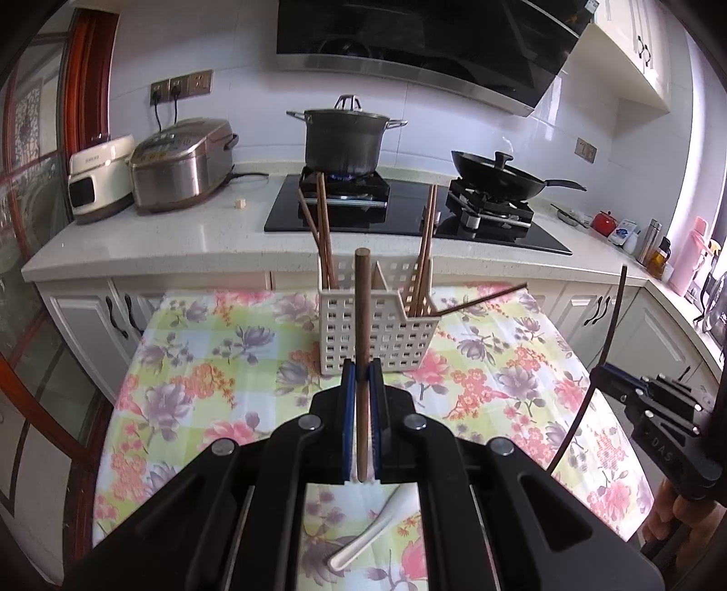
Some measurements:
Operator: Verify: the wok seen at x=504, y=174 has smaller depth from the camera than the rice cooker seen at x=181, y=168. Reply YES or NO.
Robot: NO
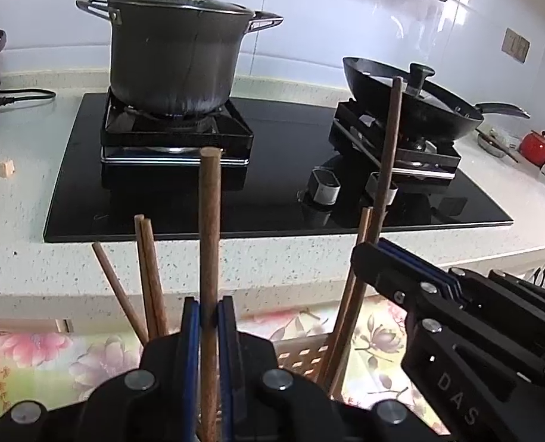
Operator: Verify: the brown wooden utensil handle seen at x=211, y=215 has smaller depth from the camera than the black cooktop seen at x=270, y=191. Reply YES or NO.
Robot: YES
